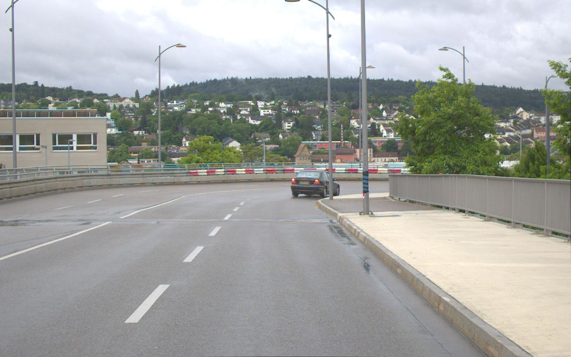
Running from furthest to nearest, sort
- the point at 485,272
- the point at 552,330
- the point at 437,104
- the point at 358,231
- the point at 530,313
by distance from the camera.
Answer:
the point at 437,104 → the point at 358,231 → the point at 485,272 → the point at 530,313 → the point at 552,330

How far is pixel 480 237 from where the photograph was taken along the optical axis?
17.6 metres

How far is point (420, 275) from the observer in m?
12.7

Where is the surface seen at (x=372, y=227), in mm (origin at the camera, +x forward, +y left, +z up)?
(21300, -1866, -1099)

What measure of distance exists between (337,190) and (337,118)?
9.97 feet

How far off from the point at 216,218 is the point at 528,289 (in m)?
17.1

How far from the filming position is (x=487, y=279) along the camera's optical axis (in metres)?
11.8

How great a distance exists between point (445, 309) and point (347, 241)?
9.71 meters

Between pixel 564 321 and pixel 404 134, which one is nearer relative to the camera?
pixel 564 321

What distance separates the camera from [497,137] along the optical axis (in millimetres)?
40227

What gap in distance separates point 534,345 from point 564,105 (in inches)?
932

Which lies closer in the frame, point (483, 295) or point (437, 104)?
point (483, 295)

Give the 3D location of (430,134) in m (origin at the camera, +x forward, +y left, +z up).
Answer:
(38.46, -5.55, 1.50)

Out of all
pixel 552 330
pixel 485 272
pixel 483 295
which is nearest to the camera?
pixel 552 330

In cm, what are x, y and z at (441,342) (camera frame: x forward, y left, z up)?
(881, -137, -144)

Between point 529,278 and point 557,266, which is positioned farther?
point 557,266

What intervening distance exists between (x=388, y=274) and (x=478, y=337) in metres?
5.28

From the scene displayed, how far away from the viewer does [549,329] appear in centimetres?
832

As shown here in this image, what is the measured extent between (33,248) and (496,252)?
8020 millimetres

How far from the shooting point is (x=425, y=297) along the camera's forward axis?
1173 centimetres

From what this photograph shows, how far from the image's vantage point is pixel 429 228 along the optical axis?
68.4 feet

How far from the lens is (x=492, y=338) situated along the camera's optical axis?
27.1 ft

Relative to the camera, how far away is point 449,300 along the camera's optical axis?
1040cm
